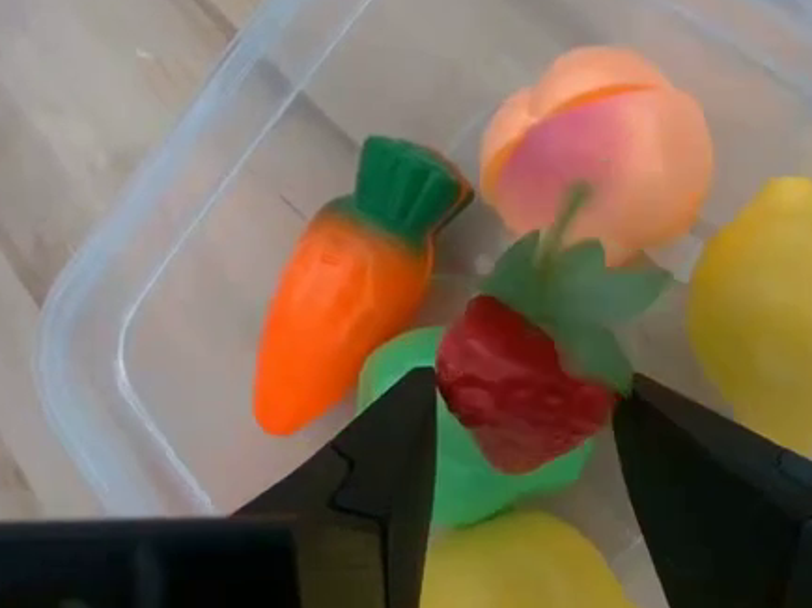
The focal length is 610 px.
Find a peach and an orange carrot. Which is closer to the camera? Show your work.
Peach: pixel (600, 142), depth ≈ 12.7 cm
Orange carrot: pixel (335, 317), depth ≈ 15.7 cm
Depths: 12.7 < 15.7
Answer: peach
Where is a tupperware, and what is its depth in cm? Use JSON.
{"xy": [148, 280], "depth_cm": 22.8}
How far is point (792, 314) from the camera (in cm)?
12.5
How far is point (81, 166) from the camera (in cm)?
24.7
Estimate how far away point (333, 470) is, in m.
0.068
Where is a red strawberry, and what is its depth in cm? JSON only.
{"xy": [521, 392], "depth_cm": 9.3}
